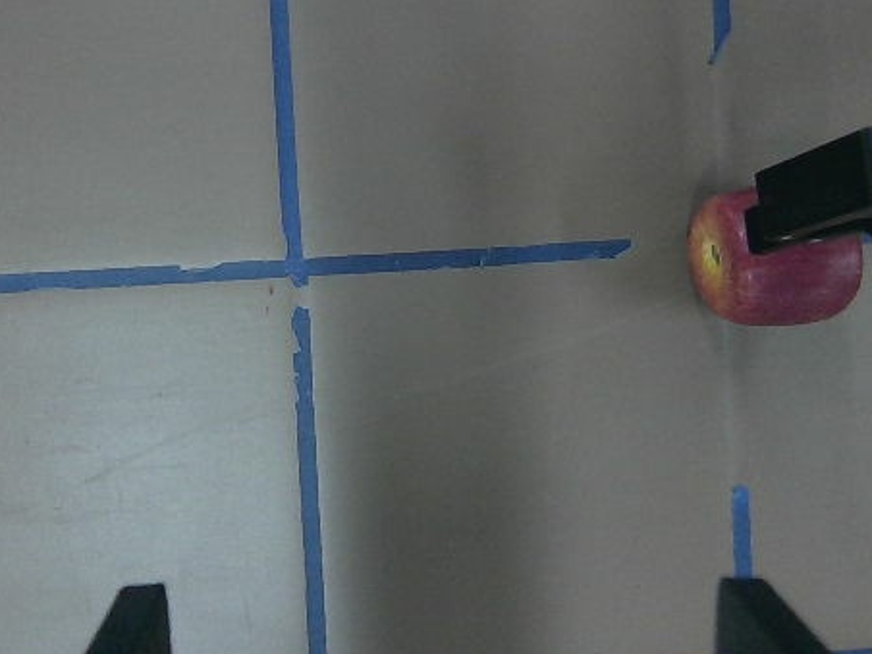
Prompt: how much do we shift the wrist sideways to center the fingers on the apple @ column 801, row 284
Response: Right by 19.3cm.

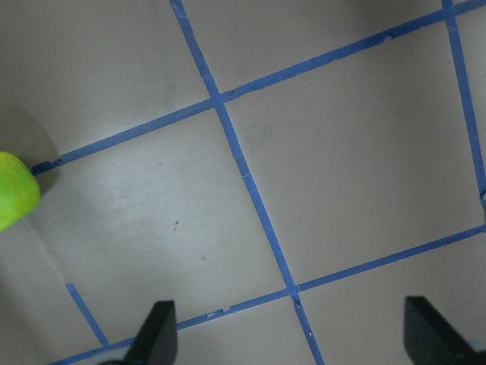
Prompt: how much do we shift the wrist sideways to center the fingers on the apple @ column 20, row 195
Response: Left by 23.8cm.

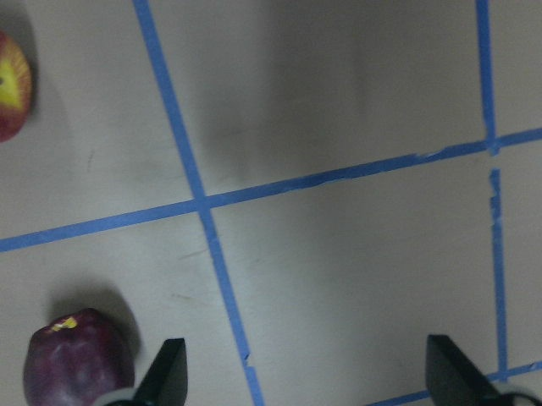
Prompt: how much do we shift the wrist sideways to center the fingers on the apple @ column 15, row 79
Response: Left by 17.3cm.

